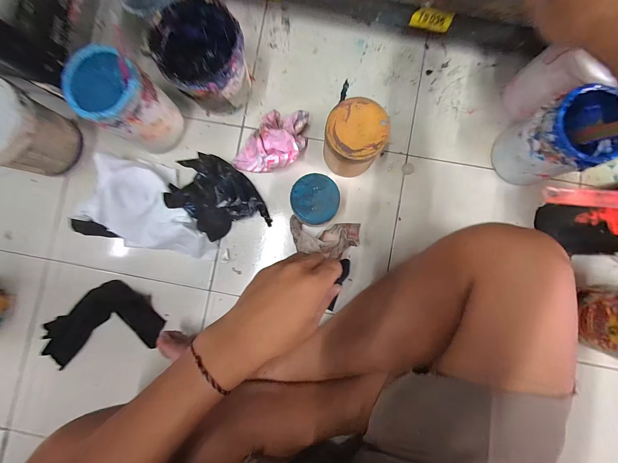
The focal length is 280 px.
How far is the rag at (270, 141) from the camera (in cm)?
46.7
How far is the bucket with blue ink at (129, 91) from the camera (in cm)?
42.9
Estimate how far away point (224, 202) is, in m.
0.44
